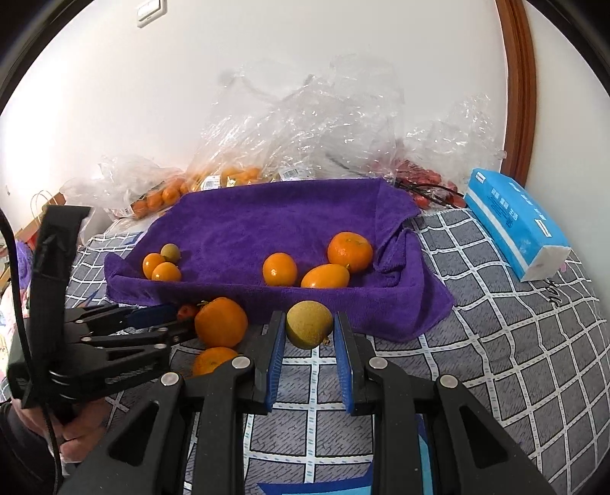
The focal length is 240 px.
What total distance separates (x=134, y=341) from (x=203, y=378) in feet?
0.295

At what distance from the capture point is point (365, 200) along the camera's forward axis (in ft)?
1.007

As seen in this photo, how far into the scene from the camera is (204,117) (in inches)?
15.79

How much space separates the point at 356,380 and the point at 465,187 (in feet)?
1.306

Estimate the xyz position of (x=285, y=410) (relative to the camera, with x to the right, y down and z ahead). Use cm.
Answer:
(-1.6, 10.2, 13.5)

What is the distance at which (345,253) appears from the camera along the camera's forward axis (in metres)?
0.208

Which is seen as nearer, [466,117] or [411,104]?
[466,117]

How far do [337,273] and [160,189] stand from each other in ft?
1.442

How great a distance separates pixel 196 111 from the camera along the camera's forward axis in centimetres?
39.1

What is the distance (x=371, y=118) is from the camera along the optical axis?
10.14 inches

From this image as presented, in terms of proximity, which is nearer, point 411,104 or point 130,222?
point 411,104

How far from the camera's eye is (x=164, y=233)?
0.293 m

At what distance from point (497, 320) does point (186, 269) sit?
1.079ft

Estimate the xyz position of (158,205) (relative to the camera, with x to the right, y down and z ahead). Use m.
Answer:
(-0.320, -0.115, 0.418)

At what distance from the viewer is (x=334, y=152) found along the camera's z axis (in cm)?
31.3

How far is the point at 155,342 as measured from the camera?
0.408ft

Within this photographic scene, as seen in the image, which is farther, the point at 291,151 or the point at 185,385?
the point at 291,151

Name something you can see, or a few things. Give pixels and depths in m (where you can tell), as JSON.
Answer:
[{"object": "yellow-green round fruit", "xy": [308, 324], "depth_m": 0.106}, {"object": "blue tissue pack", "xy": [511, 221]}, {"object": "bedspread", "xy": [515, 343]}]
